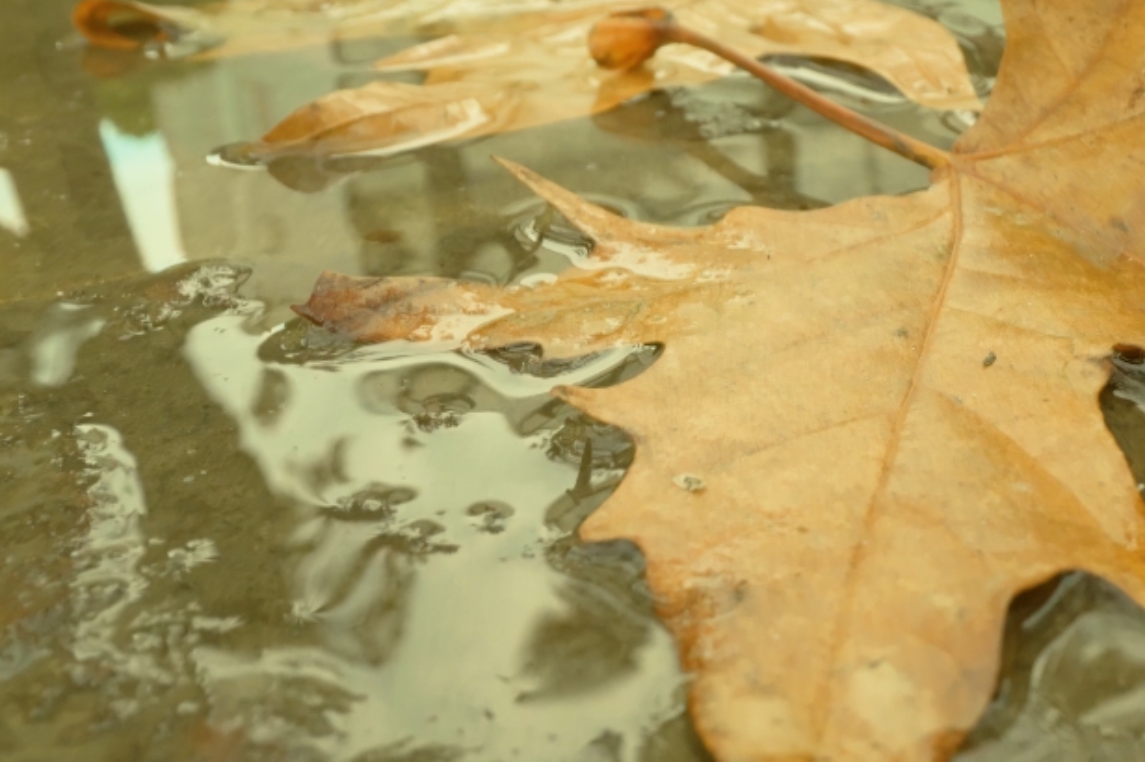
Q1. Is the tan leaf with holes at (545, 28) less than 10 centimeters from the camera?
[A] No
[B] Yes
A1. [A]

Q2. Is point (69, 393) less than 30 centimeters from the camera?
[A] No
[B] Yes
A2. [B]

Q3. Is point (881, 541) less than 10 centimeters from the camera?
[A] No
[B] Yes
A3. [A]

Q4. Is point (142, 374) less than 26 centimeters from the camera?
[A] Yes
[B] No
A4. [A]

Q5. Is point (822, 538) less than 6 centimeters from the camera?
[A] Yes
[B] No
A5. [B]

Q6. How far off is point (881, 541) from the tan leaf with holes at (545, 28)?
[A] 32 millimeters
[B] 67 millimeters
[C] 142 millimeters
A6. [C]

